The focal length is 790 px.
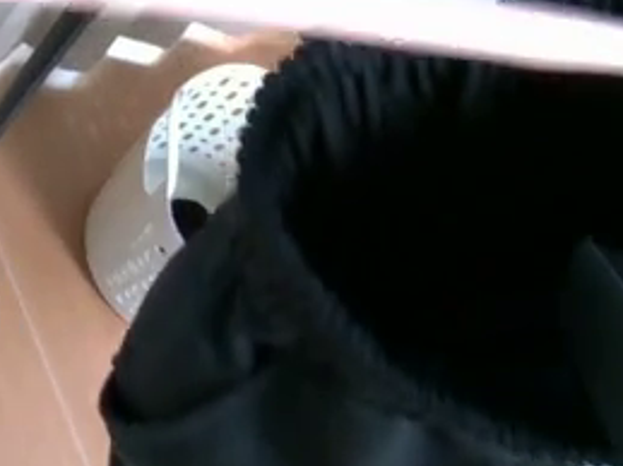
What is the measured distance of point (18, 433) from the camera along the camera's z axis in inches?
41.75

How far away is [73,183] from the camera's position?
4.164 ft

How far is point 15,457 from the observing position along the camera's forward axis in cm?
104.6

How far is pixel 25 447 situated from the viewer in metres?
1.061

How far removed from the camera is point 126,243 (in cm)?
109.8

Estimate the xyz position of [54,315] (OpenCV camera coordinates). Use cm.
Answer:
(-39.8, 12.8, 116.2)

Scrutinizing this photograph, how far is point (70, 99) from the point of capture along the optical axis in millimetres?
1326

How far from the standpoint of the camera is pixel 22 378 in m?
1.095

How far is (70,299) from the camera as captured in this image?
1190mm

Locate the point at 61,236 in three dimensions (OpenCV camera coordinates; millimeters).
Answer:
(-403, 5, 1219)

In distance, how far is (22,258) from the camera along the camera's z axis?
116.4 cm
